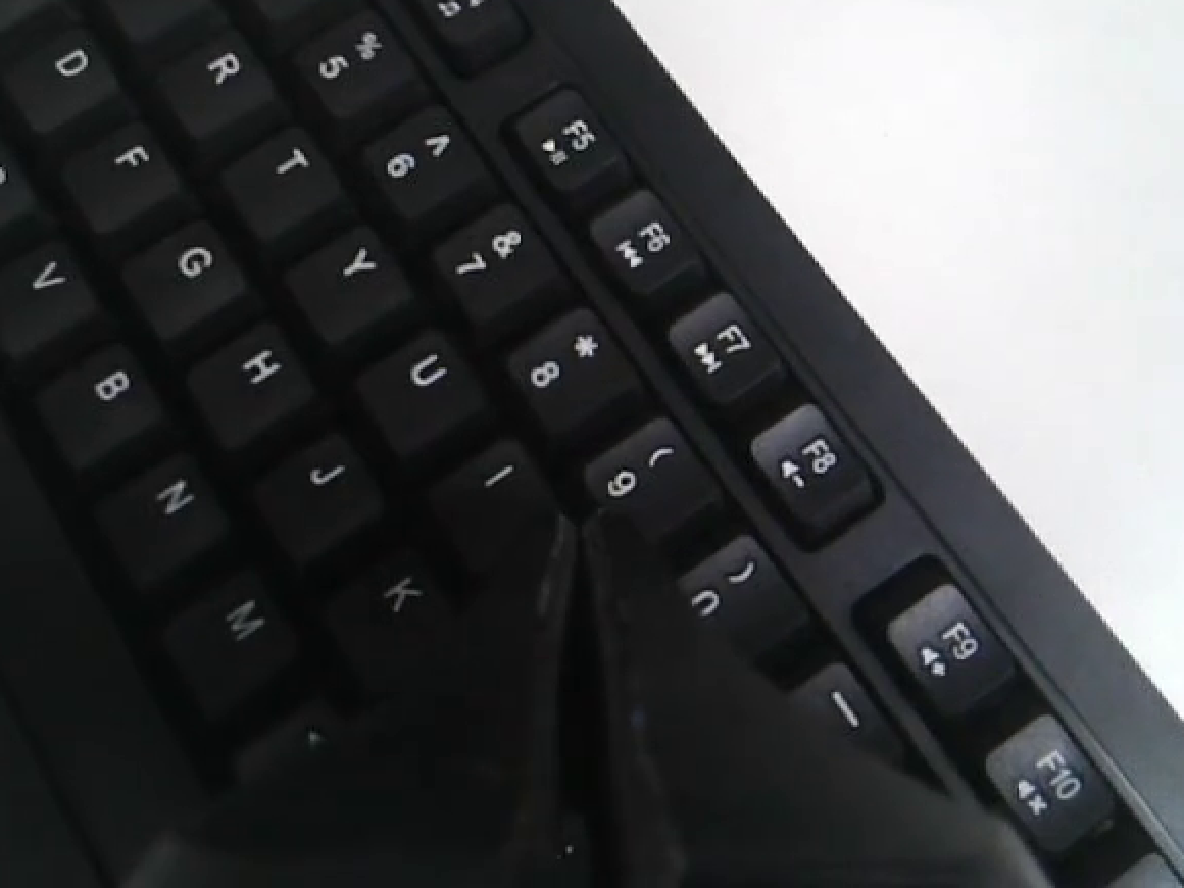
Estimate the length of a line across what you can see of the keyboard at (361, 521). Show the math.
True span: about 9.5 cm
Edge pixels: (137, 674), (732, 271)
Span in the image = sqrt((732 - 137)^2 + (674 - 271)^2) = 719 px
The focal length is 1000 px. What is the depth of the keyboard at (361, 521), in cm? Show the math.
Distance from the camera = focal length * true span / span in the image = 1000 * 9.5 / 719 = 13.2 cm
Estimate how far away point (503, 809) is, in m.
0.06
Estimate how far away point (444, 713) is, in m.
0.07
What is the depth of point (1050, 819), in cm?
12.2
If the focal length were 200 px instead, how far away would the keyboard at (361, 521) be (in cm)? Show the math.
Distance from the camera = focal length * true span / span in the image = 200 * 9.5 / 719 = 2.6 cm
